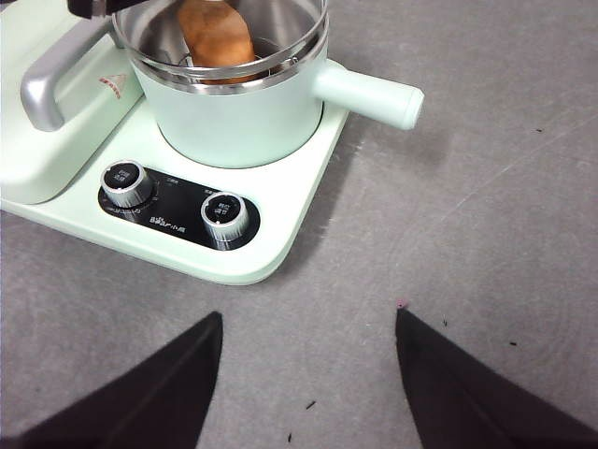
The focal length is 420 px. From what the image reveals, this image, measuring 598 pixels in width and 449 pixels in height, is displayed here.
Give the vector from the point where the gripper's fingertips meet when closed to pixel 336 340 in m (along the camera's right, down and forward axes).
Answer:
(0.023, 0.064, 0.212)

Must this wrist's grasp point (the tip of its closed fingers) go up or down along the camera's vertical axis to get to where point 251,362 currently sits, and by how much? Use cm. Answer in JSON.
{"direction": "down", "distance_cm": 7.8}

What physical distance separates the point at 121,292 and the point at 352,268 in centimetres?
19.7

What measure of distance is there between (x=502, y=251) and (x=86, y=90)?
38.2 cm

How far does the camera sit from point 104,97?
1.172 feet

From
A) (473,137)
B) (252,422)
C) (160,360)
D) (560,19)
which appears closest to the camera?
(160,360)

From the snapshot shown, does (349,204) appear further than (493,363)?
Yes

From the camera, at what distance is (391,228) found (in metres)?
0.390

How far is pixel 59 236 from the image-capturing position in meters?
0.386

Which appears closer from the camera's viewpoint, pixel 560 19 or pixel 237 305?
pixel 237 305

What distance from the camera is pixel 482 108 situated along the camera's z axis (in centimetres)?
47.1

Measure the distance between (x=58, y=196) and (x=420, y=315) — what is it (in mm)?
307

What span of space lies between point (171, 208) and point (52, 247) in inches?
5.25

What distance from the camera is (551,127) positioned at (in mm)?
456

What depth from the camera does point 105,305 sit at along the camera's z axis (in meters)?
0.351

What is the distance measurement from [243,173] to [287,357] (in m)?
0.154

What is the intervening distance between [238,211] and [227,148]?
5.7 cm

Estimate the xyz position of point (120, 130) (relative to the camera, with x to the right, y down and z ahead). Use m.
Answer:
(-0.166, -0.082, 0.376)

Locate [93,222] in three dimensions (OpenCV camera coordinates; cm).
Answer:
(-16.4, -0.1, 32.8)

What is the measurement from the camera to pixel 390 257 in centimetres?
37.4

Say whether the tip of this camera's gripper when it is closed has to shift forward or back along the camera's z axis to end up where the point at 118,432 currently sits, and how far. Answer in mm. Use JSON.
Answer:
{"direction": "back", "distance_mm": 54}

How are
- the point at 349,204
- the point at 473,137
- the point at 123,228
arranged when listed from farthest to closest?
1. the point at 473,137
2. the point at 349,204
3. the point at 123,228

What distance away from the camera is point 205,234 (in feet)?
1.054

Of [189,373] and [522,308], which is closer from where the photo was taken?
[189,373]

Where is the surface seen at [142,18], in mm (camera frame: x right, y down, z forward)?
(-130, -163, 336)

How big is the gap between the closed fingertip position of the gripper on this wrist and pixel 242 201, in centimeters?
20.5

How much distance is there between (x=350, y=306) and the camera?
13.80 inches
